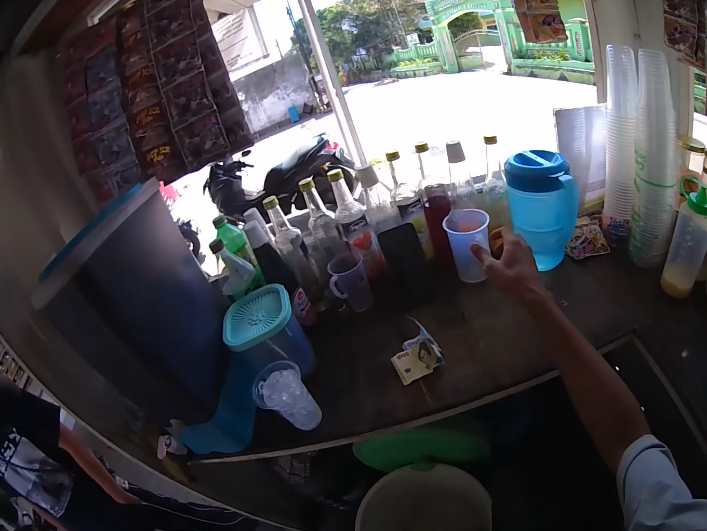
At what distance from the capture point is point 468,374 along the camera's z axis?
0.474 meters

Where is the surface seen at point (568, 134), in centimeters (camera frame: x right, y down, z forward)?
(46.2, -30.5, 55.2)

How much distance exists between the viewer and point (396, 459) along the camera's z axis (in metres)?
0.674

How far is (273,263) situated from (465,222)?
39.1 centimetres

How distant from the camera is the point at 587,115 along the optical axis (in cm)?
53.8

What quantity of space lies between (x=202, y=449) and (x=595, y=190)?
106.4cm

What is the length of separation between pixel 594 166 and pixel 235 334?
2.814ft

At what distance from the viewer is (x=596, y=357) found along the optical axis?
29.0cm

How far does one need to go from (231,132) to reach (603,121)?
0.804m

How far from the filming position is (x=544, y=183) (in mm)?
464

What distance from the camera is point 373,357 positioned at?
0.581 metres

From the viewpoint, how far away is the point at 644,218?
0.433 m

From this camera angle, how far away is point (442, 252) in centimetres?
71.3

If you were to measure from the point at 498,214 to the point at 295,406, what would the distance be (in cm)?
55.3

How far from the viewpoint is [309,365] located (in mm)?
618

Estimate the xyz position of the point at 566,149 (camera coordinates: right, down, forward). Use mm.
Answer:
(463, -273, 567)

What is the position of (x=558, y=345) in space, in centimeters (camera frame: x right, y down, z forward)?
(25.9, 10.2, 34.0)
